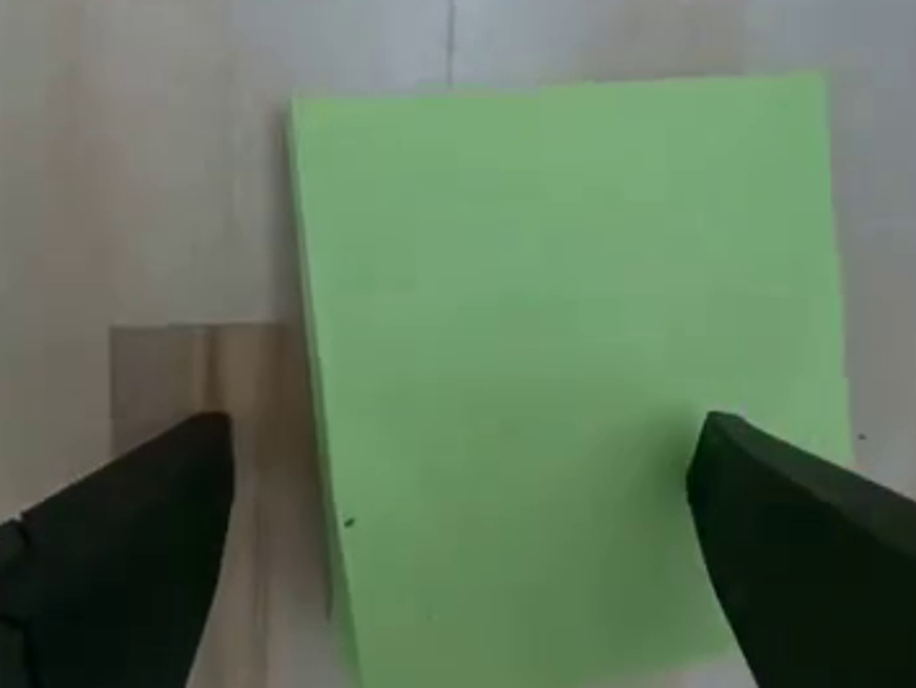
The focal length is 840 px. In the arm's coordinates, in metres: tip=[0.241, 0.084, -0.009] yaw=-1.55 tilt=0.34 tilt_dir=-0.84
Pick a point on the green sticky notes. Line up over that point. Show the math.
Green sticky notes: at (570, 386)
Spot straight below the gripper: (468, 447)
Gap right in the picture ≈ 0.012 m
Gap up in the picture ≈ 0.009 m
Picture right, in the arm's axes = (cos(yaw), sin(yaw)) = (cos(-1.55), sin(-1.55)) = (0.021, -1.000)
Picture up, in the arm's axes = (-sin(yaw), cos(yaw)) = (1.000, 0.021)
Move = gap right * picture right + gap up * picture up = 0.012 * (0.021, -1.000) + 0.009 * (1.000, 0.021) = (0.009, -0.012) m
New position = tip + move = (0.241, 0.084) + (0.009, -0.012) = (0.250, 0.072) m
Distance to move = sqrt(0.009^2 + (-0.012)^2) = 0.015 m
Lined up before moving (within 0.02 m)? 0.015 < 0.02, so yes
